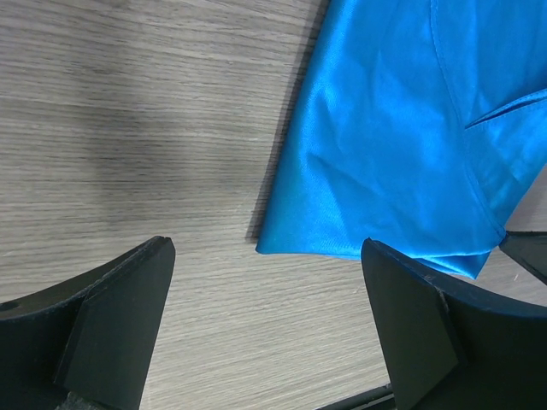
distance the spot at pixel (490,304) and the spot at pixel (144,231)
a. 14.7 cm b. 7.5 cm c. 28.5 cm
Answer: a.
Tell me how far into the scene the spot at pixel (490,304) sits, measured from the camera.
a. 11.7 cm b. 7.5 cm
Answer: b.
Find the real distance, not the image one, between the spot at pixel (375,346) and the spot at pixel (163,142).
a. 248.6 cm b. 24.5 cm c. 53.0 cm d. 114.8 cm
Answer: b.
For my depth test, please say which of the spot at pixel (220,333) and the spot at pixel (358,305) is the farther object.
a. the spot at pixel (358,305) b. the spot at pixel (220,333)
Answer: a.
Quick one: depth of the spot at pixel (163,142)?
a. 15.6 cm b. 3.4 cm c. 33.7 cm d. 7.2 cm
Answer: a.
